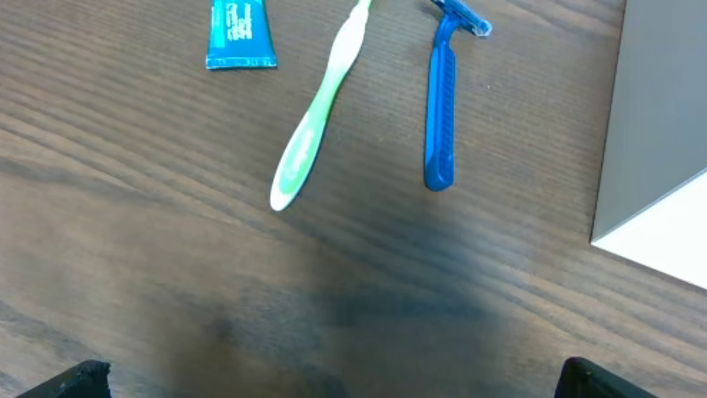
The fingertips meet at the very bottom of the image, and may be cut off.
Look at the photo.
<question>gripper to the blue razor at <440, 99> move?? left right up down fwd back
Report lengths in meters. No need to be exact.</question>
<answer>0.06 m to the right, 0.02 m up, 0.17 m forward</answer>
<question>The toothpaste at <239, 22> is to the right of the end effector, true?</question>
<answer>No</answer>
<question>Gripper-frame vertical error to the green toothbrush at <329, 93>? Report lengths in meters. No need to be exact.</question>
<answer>0.03 m up</answer>
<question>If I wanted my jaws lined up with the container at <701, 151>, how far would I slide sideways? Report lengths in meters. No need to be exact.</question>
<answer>0.13 m to the right</answer>
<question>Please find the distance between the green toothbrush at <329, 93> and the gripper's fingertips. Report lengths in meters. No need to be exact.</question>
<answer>~0.17 m</answer>
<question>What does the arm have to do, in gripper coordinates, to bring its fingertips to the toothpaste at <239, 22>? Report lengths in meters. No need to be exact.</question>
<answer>0.04 m to the left, 0.06 m up, 0.19 m forward</answer>
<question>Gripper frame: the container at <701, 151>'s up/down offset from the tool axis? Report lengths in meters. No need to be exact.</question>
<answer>0.03 m up</answer>
